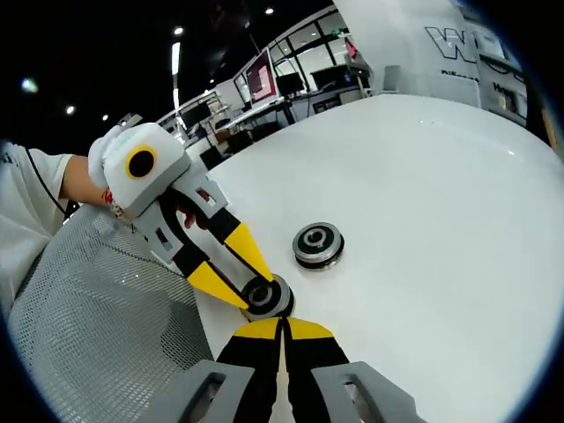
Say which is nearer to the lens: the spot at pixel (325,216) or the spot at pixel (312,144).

The spot at pixel (325,216)

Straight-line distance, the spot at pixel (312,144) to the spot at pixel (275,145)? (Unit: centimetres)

Approximately 13.8 centimeters

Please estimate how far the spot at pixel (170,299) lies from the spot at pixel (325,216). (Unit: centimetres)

Approximately 20.8 centimeters

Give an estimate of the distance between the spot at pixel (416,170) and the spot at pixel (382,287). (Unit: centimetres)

Approximately 17.9 centimeters

